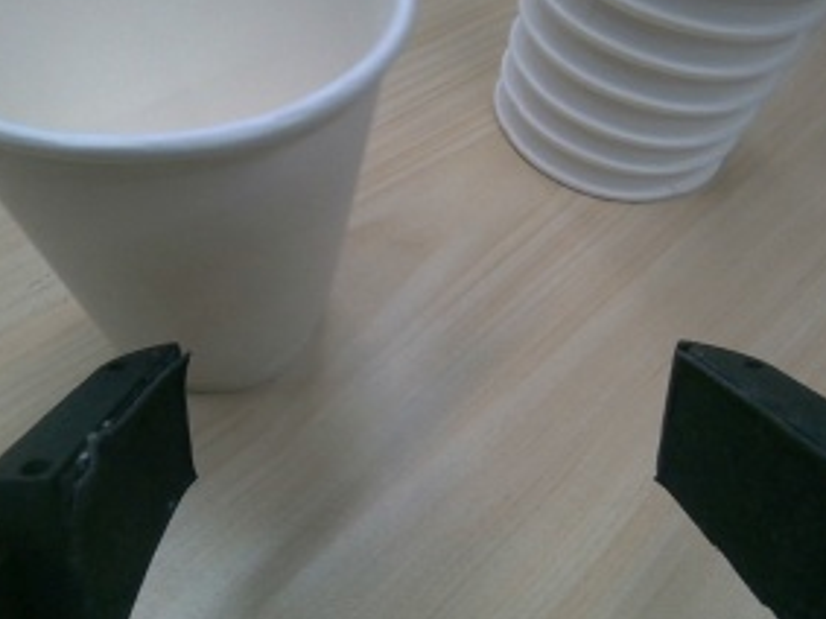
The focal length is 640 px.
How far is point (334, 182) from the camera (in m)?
0.109
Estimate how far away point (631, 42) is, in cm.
17.6
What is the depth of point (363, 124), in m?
0.106
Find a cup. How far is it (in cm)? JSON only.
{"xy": [640, 68], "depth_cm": 18.0}
